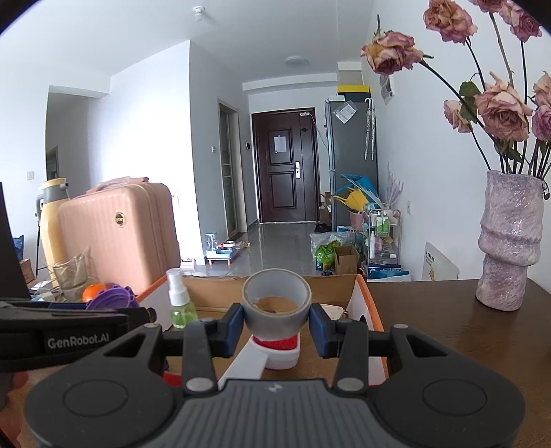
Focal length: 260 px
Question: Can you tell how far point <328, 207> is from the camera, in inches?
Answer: 152.8 inches, roughly.

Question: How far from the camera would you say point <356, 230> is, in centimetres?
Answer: 255.9 centimetres.

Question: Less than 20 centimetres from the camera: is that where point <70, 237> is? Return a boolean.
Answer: false

